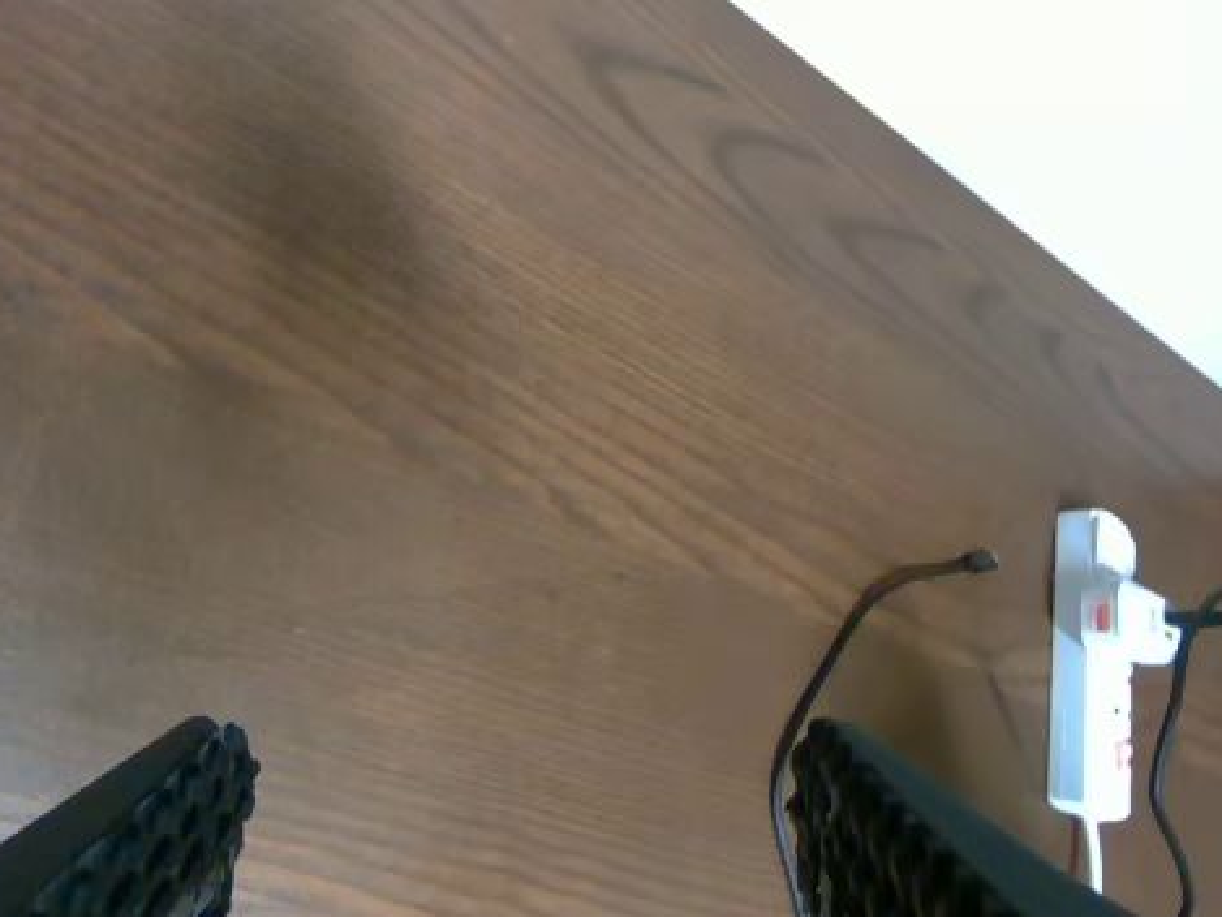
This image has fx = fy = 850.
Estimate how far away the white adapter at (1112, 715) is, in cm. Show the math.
Actual size ~ 20.1 cm
Opposite edges: (1109, 822), (1119, 520)
Size in the image = sqrt((1119 - 1109)**2 + (822 - 520)**2) = 302 px
Depth = focal length * actual size / size in the image = 850 * 20.1 / 302 = 56.6 cm
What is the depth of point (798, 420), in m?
0.485
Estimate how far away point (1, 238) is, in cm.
29.8
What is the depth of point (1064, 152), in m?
0.563
